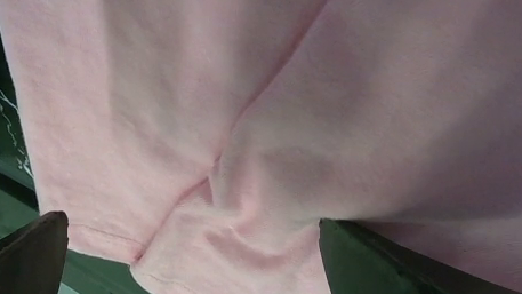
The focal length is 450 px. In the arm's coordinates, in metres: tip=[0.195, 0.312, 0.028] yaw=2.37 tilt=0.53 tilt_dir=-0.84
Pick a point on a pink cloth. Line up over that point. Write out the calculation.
Pink cloth: pixel (248, 61)
Where the gripper would land: (211, 193)
Gap right in the image ≈ 0.005 m
Gap up in the image ≈ 0.052 m
Image right, in the arm's axes = (cos(yaw), sin(yaw)) = (cos(2.37), sin(2.37)) = (-0.717, 0.697)
Image up, in the arm's axes = (-sin(yaw), cos(yaw)) = (-0.697, -0.717)
Move = gap right × image right + gap up × image up = 0.005 × (-0.717, 0.697) + 0.052 × (-0.697, -0.717) = (-0.040, -0.034) m
New position = tip + move = (0.195, 0.312) + (-0.040, -0.034) = (0.155, 0.278) m
Length of the move = √((-0.040)² + (-0.034)²) = 0.052 m
Lined up before moving (within 0.02 m)? 0.052 ≥ 0.02, so no
